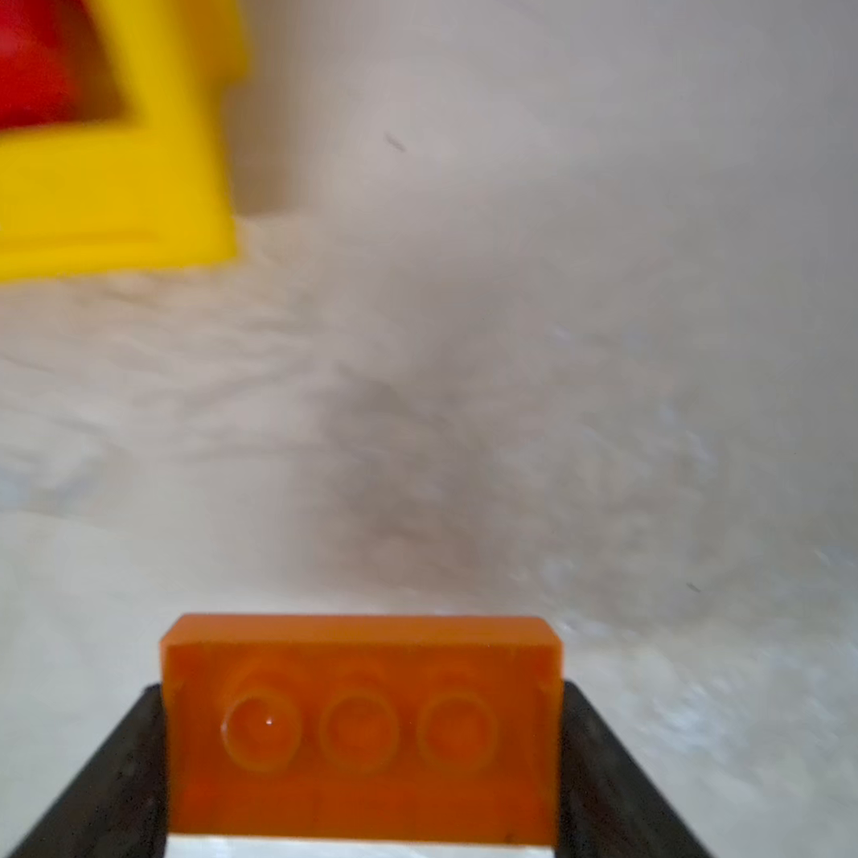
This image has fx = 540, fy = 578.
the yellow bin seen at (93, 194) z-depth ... 10.9 centimeters.
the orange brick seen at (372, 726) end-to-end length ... 6.1 centimeters.
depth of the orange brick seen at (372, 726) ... 8.4 centimeters.
